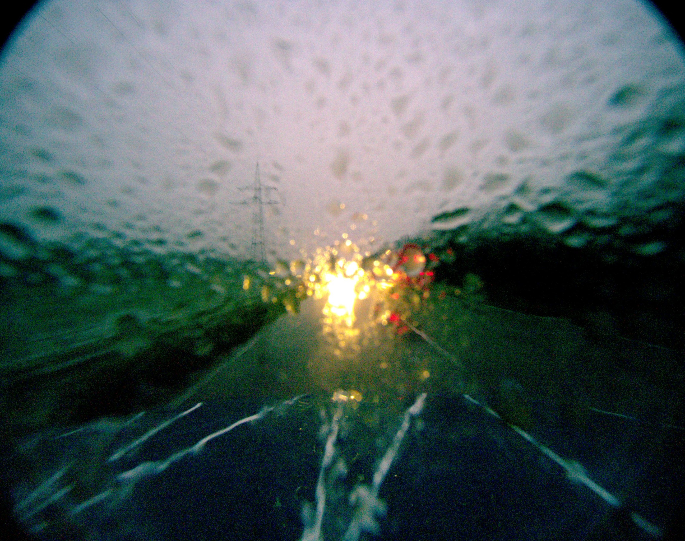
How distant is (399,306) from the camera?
10843 mm

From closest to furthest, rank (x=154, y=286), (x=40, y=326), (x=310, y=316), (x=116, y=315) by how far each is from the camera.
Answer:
(x=310, y=316), (x=40, y=326), (x=116, y=315), (x=154, y=286)

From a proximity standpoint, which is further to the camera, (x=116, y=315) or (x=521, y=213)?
(x=116, y=315)

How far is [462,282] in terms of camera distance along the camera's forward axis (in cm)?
2018

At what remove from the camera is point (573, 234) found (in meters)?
14.5

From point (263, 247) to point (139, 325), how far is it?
51.5m

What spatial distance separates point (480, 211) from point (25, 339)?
92.1 feet

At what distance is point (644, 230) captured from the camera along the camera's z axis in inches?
352

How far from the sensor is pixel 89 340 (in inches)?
462

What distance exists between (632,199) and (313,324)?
16815 millimetres

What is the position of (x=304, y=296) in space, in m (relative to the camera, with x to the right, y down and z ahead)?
(-2.60, 1.54, 15.90)

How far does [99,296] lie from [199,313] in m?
28.3

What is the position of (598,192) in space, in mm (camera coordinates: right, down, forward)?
(13309, -4194, 12582)

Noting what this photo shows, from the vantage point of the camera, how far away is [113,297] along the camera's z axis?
103ft

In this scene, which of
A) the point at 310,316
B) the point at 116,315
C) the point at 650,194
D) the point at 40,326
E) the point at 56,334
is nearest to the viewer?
the point at 310,316

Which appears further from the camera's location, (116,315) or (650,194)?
(116,315)

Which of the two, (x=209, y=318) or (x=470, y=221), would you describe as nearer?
(x=209, y=318)

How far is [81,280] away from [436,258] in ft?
373

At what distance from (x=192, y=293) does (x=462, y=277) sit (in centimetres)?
3636

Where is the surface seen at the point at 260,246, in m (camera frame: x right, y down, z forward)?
(-22.37, -7.17, 64.49)

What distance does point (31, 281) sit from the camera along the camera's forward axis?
66.7 metres

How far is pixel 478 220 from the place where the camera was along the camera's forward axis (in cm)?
1873

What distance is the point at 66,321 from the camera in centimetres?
1621
